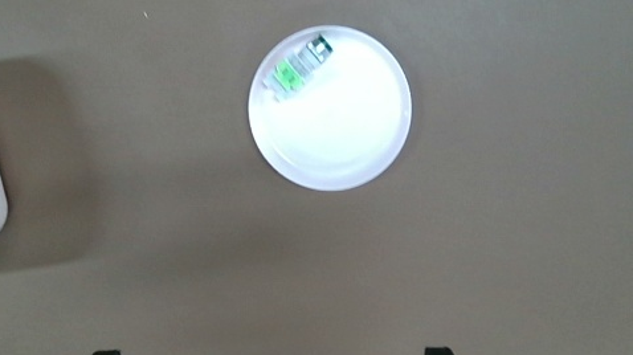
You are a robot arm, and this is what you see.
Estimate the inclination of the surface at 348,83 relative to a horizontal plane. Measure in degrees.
approximately 1 deg
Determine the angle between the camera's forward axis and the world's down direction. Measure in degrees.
approximately 10 deg
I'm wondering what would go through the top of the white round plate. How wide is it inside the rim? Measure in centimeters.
approximately 18 cm
